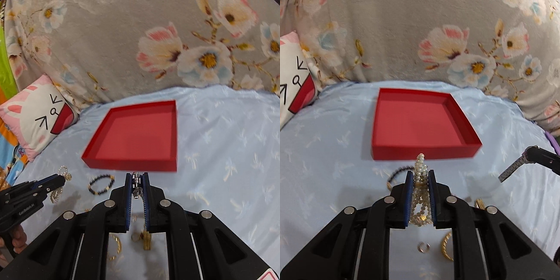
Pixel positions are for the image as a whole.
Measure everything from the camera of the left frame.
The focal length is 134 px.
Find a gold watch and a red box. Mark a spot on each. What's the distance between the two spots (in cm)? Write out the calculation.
Gold watch: at (147, 241), depth ≈ 18.9 cm
Red box: at (136, 138), depth ≈ 40.4 cm
Offset across the image ≈ 19.1 cm
Depth offset = 40.4 − 18.9 = 21.5 cm
Distance = √(offset across the image² + depth offset²) = √(19.1² + 21.5²) = 28.8 cm
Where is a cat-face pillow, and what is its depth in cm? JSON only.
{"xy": [37, 116], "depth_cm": 48.1}
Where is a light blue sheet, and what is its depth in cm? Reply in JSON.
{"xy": [244, 161], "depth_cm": 24.0}
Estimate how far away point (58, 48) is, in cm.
39.2
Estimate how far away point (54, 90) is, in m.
0.578
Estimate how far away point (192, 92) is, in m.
0.436
